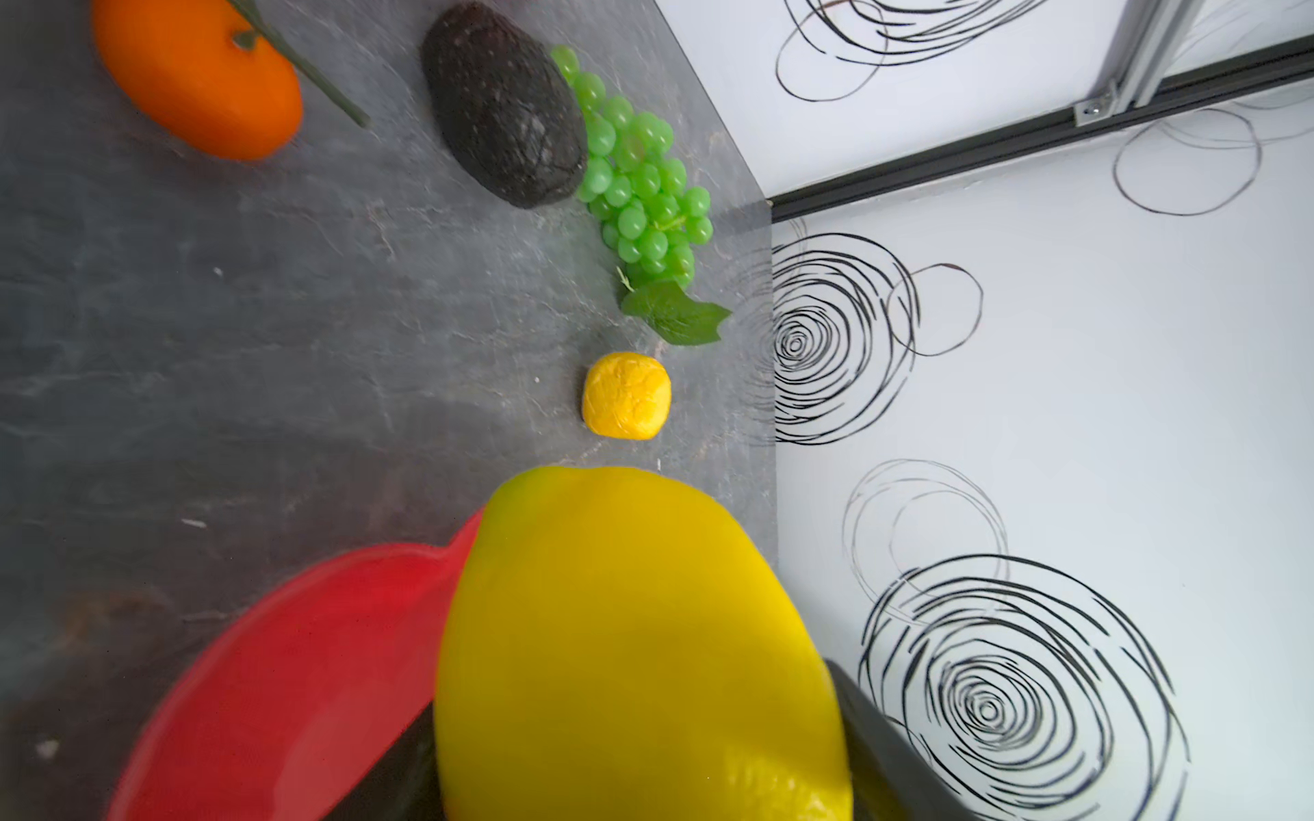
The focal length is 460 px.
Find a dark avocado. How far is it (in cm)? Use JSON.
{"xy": [508, 115], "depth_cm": 19.2}
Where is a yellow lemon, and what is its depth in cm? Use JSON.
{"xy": [636, 694], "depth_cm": 6.4}
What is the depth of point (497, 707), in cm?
6.5
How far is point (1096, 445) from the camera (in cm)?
54.1
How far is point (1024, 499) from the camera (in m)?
0.57
